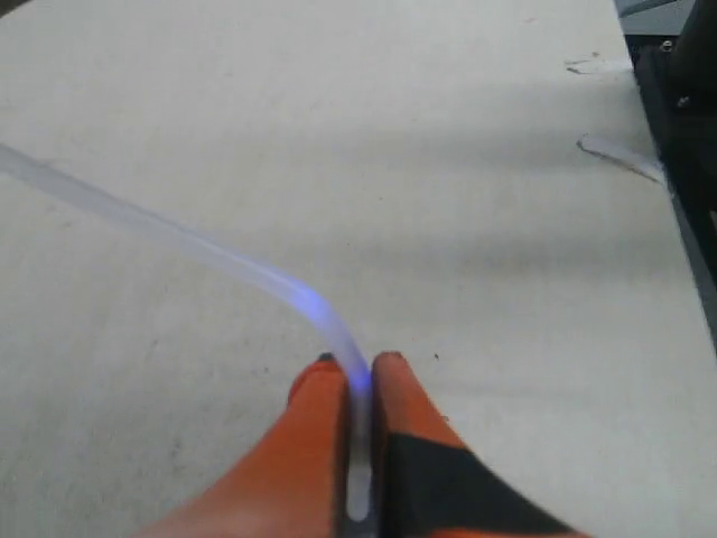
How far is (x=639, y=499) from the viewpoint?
0.999 ft

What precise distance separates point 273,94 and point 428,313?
0.956 feet

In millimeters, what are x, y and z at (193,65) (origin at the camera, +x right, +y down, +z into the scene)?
(-175, -192, 596)

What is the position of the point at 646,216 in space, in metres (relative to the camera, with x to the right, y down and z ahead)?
(0.218, -0.021, 0.418)

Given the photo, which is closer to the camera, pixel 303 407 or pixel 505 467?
pixel 303 407

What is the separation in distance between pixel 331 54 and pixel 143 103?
19.9cm

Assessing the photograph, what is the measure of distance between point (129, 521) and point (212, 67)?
440mm

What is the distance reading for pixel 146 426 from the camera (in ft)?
1.174

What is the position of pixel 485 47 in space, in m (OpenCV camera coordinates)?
(0.131, -0.200, 0.564)

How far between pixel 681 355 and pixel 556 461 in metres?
0.109

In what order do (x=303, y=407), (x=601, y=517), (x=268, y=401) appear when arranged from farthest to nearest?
1. (x=268, y=401)
2. (x=601, y=517)
3. (x=303, y=407)

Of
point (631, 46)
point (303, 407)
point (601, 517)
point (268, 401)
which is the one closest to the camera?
point (303, 407)

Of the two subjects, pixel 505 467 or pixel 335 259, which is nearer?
pixel 505 467

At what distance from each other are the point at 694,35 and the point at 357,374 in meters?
0.460

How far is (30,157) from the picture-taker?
52.3cm

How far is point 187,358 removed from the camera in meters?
0.385

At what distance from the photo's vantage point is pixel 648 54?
0.493m

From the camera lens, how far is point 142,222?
457mm

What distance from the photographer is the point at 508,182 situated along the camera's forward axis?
45.3cm

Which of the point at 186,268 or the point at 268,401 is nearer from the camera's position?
the point at 268,401

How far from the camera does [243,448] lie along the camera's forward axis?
34.3cm

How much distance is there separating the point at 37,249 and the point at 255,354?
0.221m

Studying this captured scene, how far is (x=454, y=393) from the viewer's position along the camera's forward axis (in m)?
0.350
